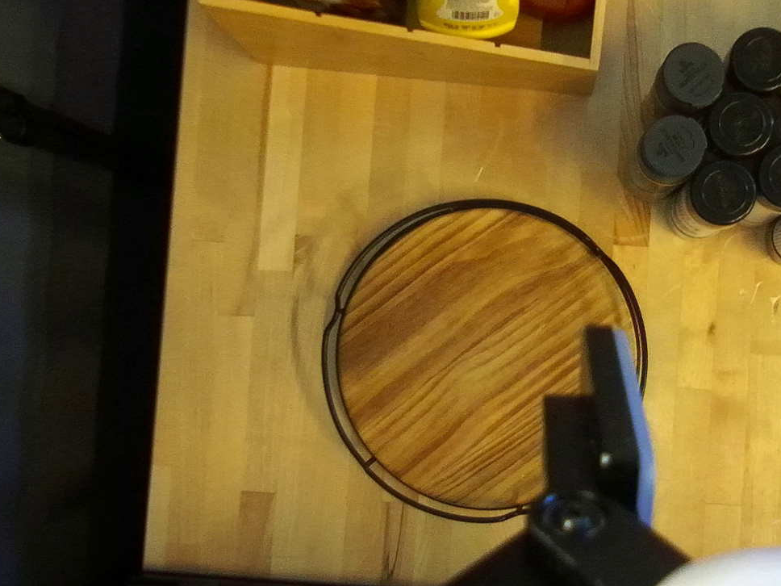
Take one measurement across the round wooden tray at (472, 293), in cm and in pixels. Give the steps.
Real size ~ 24.5 cm
Edges: (363, 466), (581, 232)
Apparent size = sqrt((581 - 363)**2 + (466 - 232)**2) = 320 px
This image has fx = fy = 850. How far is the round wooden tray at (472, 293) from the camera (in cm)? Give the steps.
Distance = focal length * real size / apparent size = 850 * 24.5 / 320 = 65.1 cm
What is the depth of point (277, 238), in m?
0.678
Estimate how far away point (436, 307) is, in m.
0.648
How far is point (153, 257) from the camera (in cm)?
91.2
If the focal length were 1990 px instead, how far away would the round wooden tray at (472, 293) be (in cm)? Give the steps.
Distance = focal length * real size / apparent size = 1990 * 24.5 / 320 = 152.4 cm
